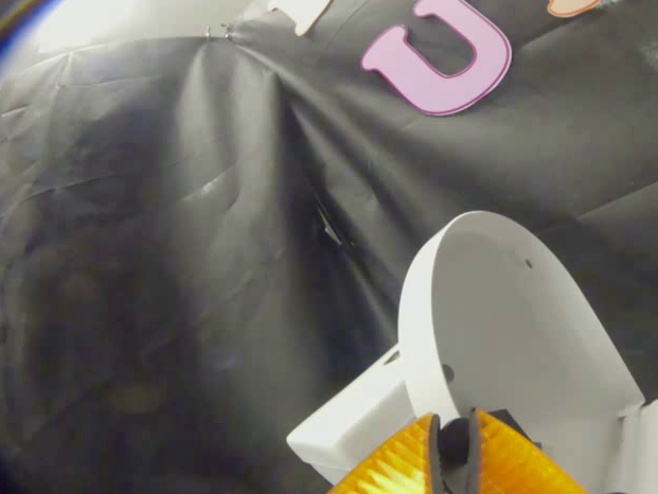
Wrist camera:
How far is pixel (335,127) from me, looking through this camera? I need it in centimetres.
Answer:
81.1 cm.
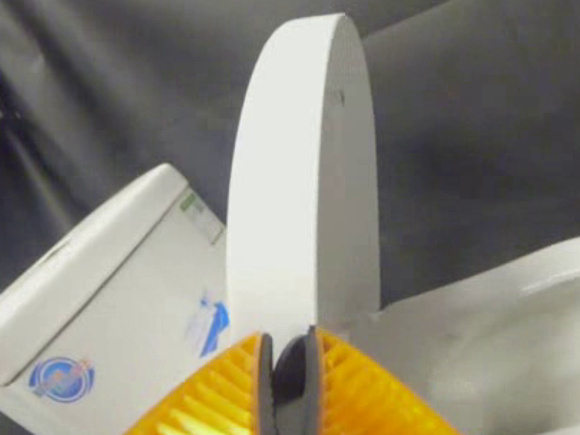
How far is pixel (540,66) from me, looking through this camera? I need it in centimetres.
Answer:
54.7 cm.
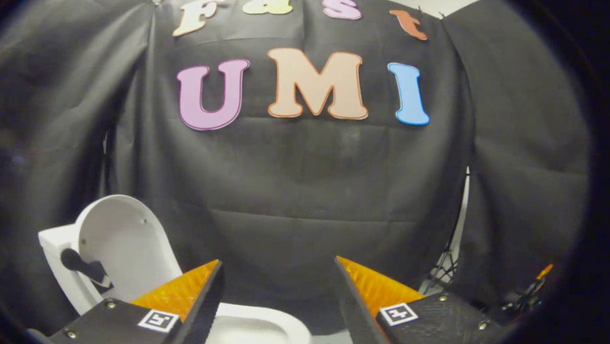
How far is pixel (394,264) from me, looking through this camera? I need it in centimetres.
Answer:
73.2 cm.
